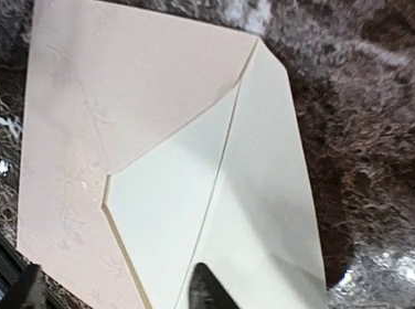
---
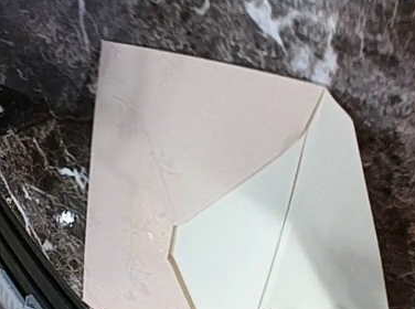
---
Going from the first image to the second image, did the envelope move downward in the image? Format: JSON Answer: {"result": "yes"}
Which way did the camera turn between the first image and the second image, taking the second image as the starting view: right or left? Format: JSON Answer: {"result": "right"}
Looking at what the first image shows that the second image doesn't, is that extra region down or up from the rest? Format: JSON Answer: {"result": "down"}
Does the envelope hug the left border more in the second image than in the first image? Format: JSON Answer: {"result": "no"}
